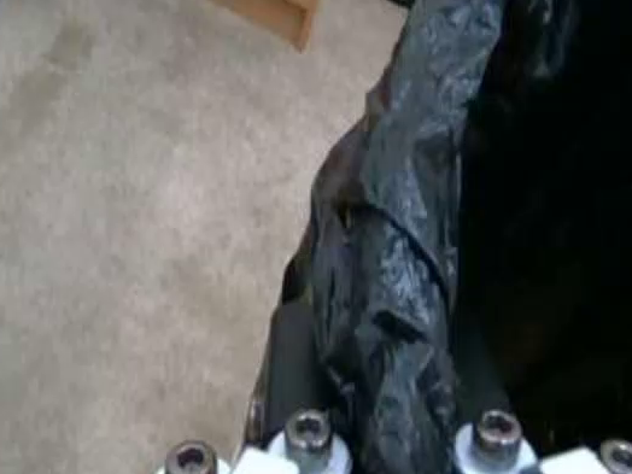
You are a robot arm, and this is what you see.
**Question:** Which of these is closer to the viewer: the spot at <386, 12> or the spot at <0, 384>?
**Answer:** the spot at <0, 384>

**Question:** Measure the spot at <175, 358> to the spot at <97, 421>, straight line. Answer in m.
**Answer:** 0.09 meters

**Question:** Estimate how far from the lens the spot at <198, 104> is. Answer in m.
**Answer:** 0.81 meters

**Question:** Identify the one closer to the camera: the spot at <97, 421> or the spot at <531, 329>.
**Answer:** the spot at <531, 329>

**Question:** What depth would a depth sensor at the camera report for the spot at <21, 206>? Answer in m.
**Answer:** 0.60 meters

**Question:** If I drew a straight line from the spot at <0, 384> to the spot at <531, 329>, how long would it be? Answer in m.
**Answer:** 0.44 meters

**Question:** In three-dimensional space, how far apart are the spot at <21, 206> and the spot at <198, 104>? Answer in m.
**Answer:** 0.28 meters

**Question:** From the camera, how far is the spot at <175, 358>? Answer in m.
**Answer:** 0.56 meters

